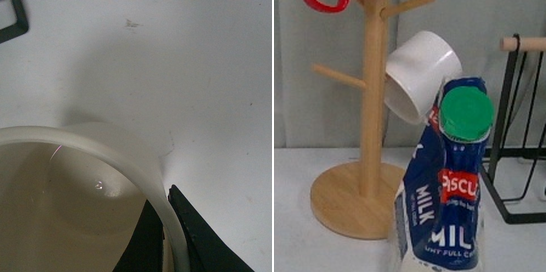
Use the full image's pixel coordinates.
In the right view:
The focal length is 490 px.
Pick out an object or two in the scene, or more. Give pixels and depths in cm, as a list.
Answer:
- milk (440, 225): 29.3 cm

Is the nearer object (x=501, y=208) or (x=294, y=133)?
(x=501, y=208)

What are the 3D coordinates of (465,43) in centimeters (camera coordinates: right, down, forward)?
(5.9, -10.1, 54.5)

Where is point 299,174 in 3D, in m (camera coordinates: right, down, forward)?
(-0.132, 0.046, 0.566)

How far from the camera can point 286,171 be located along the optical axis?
1.859ft

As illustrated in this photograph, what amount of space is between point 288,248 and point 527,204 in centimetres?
26.4

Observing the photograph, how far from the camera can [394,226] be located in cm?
37.6

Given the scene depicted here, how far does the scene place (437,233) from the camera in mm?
294

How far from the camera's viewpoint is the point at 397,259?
34.2 centimetres

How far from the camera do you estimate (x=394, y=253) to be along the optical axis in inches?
14.32

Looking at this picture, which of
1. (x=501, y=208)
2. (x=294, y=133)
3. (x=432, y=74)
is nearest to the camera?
(x=432, y=74)

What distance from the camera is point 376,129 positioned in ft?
1.538

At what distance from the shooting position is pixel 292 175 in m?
0.563

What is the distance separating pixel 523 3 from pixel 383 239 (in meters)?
0.292

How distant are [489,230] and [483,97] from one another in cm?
26.2

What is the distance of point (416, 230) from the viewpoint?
1.046 feet

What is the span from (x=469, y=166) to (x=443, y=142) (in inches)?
0.82
